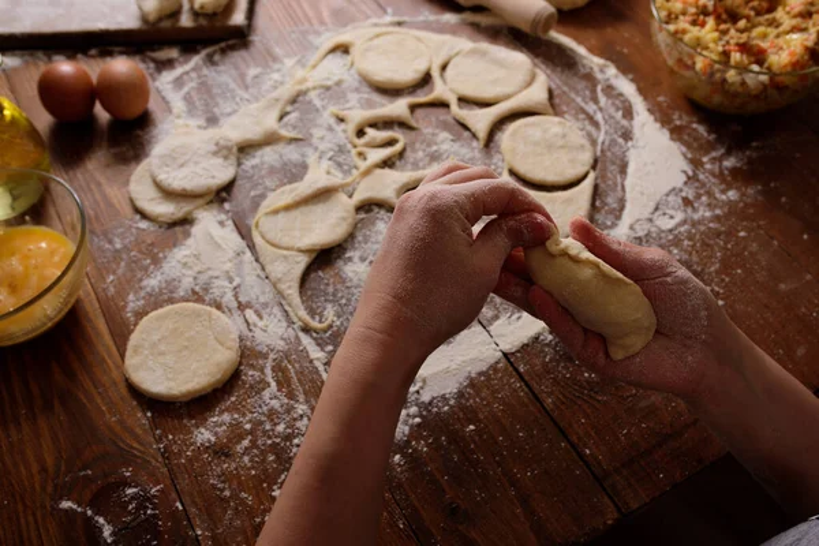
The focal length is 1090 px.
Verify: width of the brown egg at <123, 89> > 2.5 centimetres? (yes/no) Yes
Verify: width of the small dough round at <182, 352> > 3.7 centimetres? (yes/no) Yes
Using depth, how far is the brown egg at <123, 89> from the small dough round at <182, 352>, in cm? Straight line: 27.7 centimetres.
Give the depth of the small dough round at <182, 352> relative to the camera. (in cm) Maybe 84.4 centimetres.
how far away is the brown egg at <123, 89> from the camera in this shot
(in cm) 98.0 centimetres or so.
